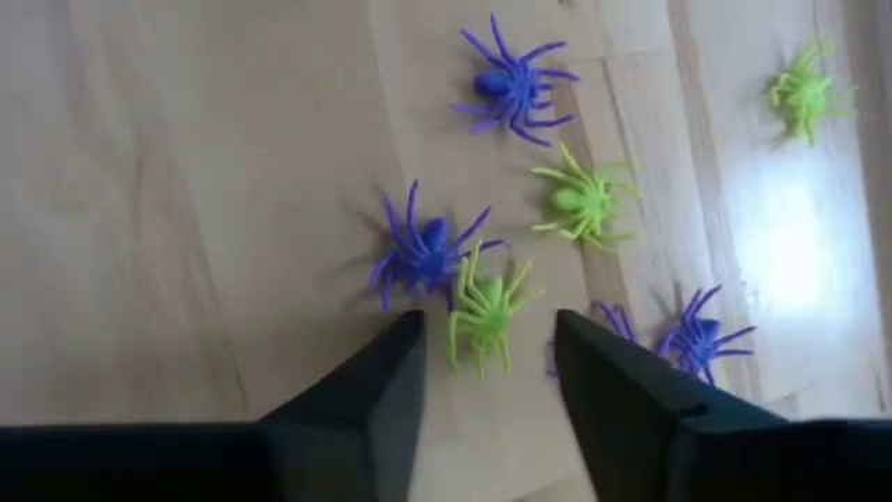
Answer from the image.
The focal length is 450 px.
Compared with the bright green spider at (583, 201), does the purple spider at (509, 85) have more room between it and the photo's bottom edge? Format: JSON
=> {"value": "yes"}
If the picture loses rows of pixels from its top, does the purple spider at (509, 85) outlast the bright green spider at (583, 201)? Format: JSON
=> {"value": "no"}
